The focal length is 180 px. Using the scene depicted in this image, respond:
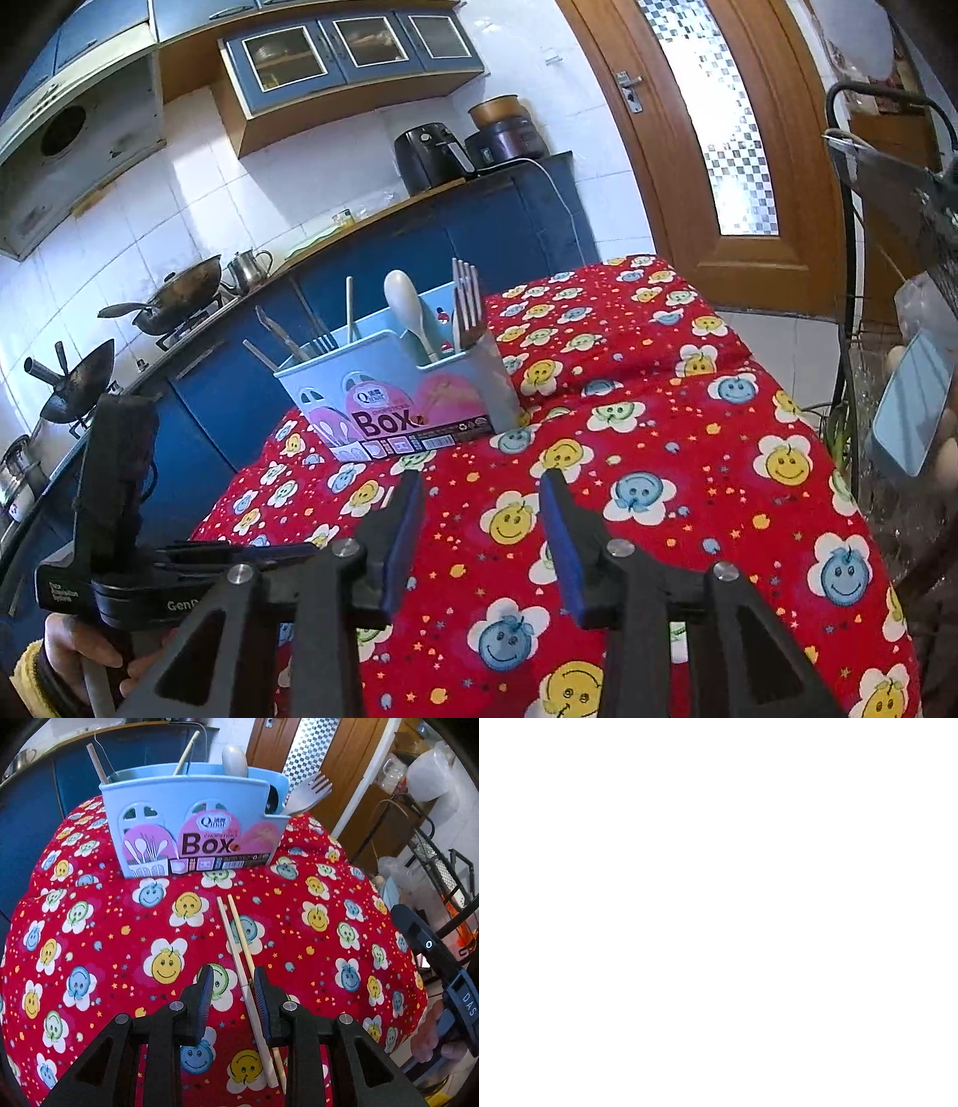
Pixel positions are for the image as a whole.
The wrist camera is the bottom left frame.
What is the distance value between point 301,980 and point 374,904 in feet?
0.667

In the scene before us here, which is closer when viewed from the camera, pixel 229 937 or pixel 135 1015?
pixel 135 1015

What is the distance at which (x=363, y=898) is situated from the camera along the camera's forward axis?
23.7 cm

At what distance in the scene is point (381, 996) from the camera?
0.152 m

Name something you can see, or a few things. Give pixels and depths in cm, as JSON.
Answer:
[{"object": "light-blue utensil box", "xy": [191, 817], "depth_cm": 13.6}, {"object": "spork", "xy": [312, 793], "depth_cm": 14.4}, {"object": "counter", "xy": [345, 885], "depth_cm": 23.8}]

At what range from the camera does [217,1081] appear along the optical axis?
99 millimetres

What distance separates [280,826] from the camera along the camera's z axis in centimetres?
17.6

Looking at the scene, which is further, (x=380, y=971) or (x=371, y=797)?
(x=371, y=797)

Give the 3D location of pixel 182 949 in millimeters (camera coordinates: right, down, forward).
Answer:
(-43, 22, 147)

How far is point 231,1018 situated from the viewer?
0.413ft

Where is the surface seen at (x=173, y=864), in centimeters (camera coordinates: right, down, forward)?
(-6.4, -6.1, 17.6)

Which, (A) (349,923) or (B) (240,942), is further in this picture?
(A) (349,923)

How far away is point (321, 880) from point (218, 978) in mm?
188

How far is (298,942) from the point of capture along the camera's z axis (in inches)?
6.71

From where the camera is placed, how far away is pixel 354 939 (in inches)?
7.32

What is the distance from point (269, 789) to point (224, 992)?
0.175 meters

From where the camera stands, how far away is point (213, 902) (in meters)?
0.178
